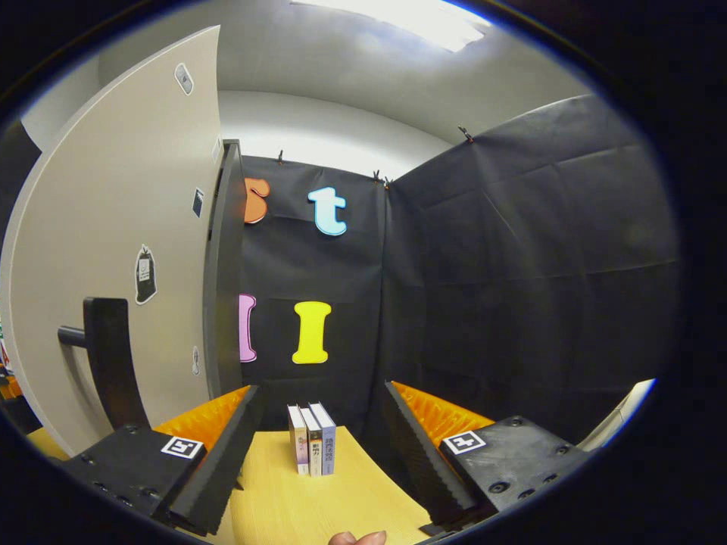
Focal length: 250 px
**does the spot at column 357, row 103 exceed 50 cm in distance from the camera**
yes

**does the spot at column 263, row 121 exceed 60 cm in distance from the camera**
yes

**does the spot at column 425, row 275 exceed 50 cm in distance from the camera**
yes

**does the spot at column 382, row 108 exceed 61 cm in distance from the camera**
yes

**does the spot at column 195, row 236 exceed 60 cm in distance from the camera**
no

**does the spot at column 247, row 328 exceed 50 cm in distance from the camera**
yes

